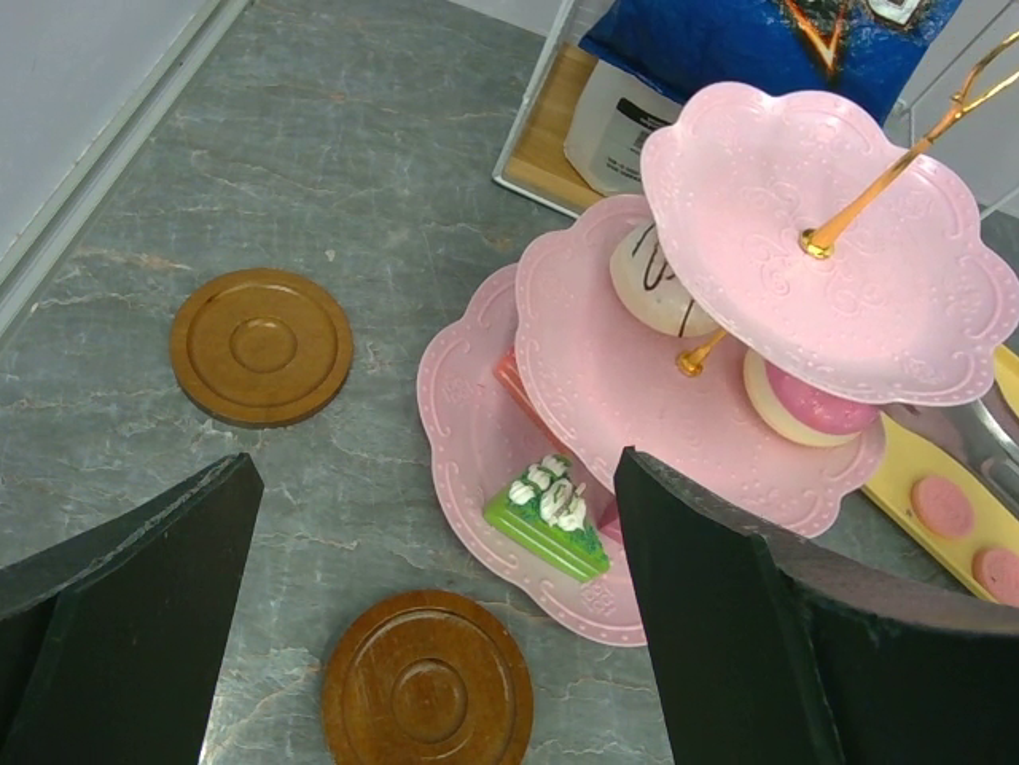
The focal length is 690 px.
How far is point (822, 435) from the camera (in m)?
0.34
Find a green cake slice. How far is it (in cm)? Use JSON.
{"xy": [553, 529], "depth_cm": 37.7}
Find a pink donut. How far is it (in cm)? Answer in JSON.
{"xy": [811, 415], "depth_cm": 33.3}
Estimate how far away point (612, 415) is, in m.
0.34
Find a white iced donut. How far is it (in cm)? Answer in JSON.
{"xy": [655, 298], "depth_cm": 35.3}
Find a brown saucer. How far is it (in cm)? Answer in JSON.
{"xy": [425, 694], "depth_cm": 35.0}
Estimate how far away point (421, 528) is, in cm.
39.8
